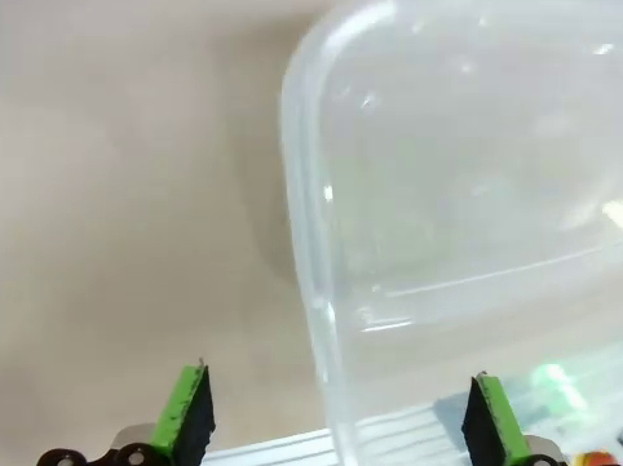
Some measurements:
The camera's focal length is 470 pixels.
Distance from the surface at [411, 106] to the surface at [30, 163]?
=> 7.2 inches
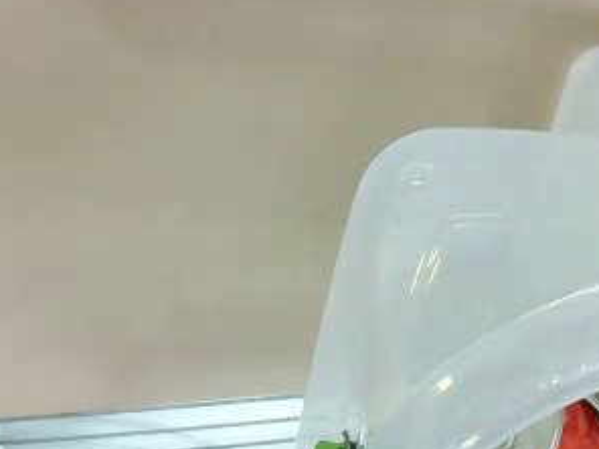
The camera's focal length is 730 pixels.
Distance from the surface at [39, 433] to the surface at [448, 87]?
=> 18.4 inches
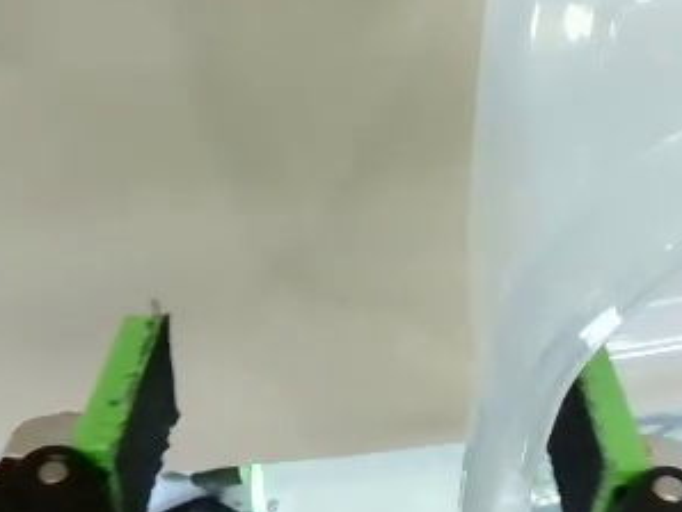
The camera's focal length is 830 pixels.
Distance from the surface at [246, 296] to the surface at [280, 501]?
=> 9.1 inches
